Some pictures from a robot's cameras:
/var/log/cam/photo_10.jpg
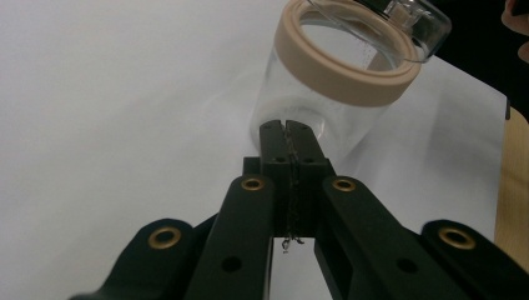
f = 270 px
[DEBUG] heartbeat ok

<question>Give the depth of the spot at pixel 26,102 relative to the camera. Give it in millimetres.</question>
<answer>181</answer>
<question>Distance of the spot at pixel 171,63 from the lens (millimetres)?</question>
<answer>233</answer>
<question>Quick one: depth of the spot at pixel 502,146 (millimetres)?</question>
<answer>289</answer>
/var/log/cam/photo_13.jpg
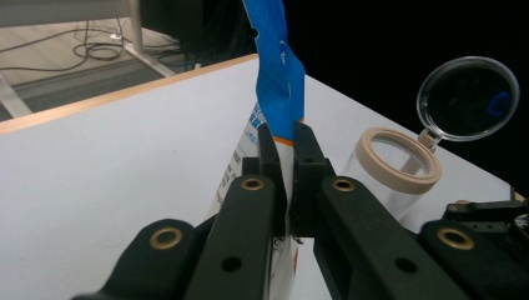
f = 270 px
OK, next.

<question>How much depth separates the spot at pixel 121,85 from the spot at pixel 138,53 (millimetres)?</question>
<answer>275</answer>
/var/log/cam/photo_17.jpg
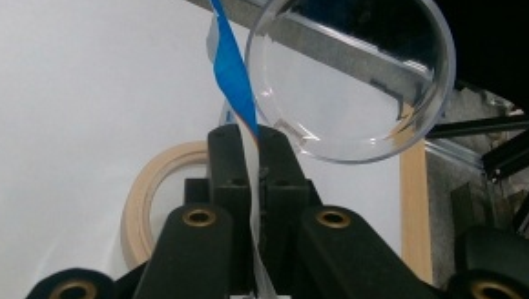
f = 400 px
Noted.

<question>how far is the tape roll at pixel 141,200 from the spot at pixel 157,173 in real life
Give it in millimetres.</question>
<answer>14</answer>
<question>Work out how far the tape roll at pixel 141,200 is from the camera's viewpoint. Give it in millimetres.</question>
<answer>155</answer>
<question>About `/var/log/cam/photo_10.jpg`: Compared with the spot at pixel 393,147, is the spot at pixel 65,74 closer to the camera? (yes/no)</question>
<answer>yes</answer>
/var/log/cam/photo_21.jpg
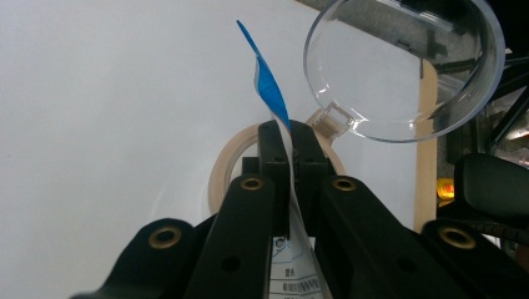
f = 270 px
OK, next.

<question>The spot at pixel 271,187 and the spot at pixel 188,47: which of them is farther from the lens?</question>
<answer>spot at pixel 188,47</answer>
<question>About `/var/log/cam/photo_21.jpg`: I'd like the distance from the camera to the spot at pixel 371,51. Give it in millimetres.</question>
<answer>334</answer>
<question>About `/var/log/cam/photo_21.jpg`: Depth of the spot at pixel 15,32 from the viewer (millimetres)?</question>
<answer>227</answer>
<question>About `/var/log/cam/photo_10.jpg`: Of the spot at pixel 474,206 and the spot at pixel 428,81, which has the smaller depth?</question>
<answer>spot at pixel 474,206</answer>
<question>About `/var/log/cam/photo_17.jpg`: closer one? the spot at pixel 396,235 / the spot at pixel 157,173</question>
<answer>spot at pixel 157,173</answer>
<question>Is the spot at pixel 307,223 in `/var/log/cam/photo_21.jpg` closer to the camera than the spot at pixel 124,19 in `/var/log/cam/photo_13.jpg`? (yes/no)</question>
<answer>yes</answer>
